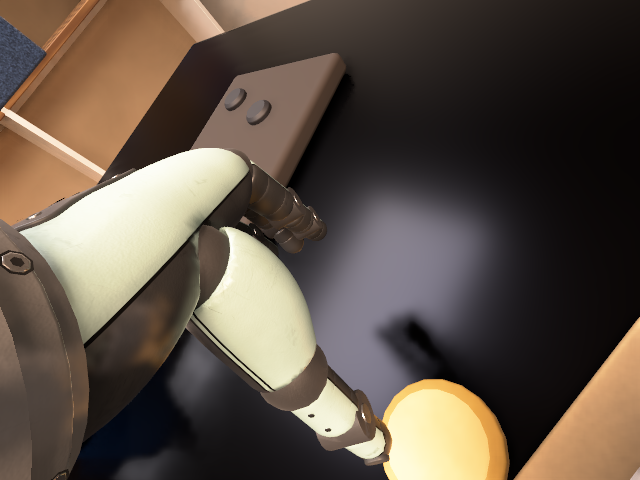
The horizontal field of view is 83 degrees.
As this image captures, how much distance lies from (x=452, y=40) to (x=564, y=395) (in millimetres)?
334

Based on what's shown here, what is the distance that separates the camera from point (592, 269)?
209mm

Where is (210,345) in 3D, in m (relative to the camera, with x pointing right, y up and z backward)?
(-0.028, -0.027, -0.093)

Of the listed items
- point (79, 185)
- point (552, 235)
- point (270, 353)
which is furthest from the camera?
point (79, 185)

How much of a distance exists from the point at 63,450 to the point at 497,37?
410mm

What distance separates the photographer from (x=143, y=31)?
223.0 cm

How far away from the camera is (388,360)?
247mm

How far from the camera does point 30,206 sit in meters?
1.936

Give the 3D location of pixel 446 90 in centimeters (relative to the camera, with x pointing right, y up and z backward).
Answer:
(11.8, 13.9, -33.9)

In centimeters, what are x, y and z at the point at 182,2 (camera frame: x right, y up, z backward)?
(-80.7, 139.4, -214.0)

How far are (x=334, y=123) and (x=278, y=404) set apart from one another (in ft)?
1.149

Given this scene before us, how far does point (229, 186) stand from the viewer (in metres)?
0.108

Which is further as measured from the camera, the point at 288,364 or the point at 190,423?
the point at 190,423

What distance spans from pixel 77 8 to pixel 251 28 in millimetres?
1688

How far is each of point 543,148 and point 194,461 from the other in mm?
357

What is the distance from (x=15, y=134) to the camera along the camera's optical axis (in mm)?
1849

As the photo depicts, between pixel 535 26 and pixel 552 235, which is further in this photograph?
pixel 535 26

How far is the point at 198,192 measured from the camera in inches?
3.69

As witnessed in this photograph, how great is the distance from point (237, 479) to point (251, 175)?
240 mm

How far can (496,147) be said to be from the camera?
11.09 inches

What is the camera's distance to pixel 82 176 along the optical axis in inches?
82.54

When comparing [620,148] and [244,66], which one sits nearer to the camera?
[620,148]

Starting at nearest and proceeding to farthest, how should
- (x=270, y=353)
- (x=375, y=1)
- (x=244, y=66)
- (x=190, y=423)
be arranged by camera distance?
(x=270, y=353) → (x=190, y=423) → (x=375, y=1) → (x=244, y=66)
